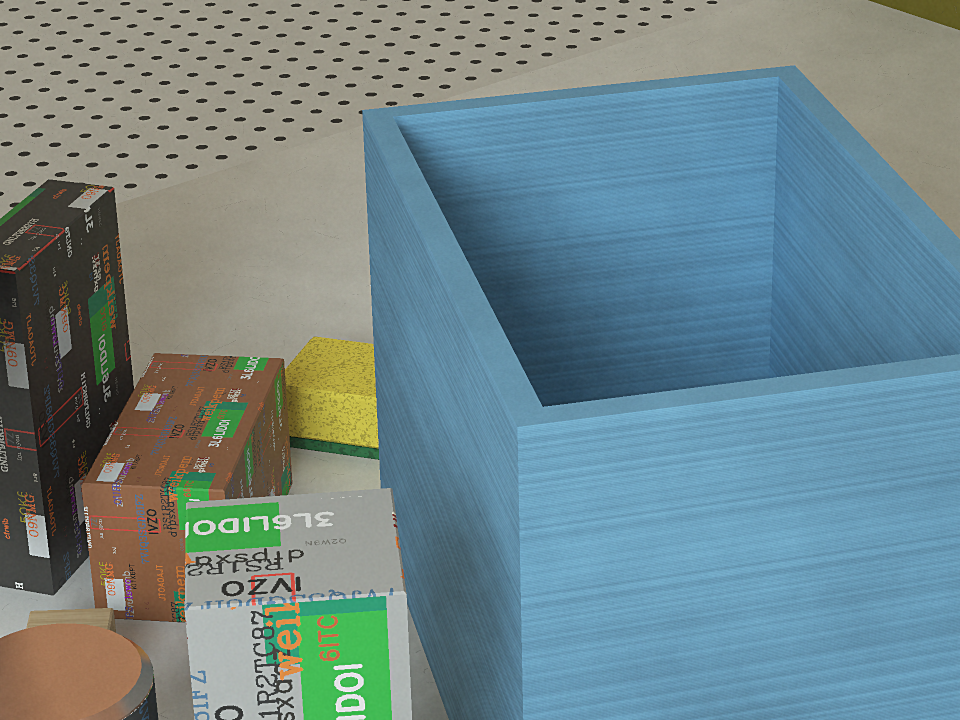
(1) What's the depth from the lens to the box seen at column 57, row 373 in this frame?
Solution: about 45.2 inches
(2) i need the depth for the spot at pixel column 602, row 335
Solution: about 46.4 inches
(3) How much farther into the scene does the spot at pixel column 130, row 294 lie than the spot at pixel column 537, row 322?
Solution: about 11.6 inches
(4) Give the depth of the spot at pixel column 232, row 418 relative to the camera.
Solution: about 46.2 inches
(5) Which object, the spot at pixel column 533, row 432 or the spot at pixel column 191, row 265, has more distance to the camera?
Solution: the spot at pixel column 191, row 265
